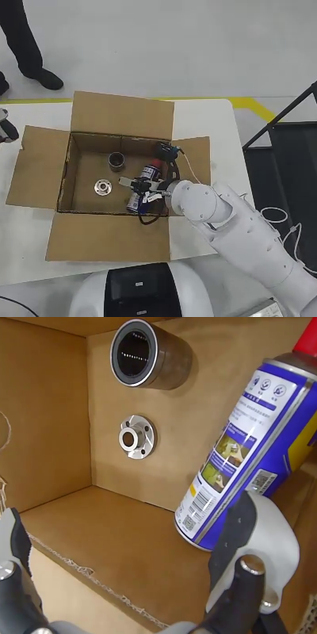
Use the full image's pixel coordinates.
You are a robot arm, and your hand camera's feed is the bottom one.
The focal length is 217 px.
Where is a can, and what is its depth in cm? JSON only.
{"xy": [270, 434], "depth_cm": 14.3}
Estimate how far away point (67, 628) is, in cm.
6.2
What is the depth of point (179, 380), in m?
0.215
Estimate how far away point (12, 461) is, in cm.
23.8
